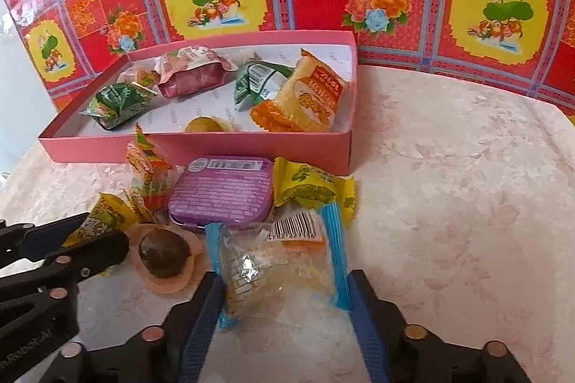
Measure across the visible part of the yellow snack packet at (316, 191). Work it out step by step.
Physical size ≈ 4.4 cm
Endpoints: (273, 180), (355, 201)
Size in pixels = sqrt((355 - 273)^2 + (201 - 180)^2) = 85 px
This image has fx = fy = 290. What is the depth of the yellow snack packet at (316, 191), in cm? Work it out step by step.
Distance from the camera = focal length * physical size / size in pixels = 290 * 4.4 / 85 = 15.0 cm
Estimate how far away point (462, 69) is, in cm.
23.9
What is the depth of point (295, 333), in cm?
11.4
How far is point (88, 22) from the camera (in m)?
0.249
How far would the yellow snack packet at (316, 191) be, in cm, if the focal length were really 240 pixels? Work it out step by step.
Distance from the camera = focal length * physical size / size in pixels = 240 * 4.4 / 85 = 12.4 cm
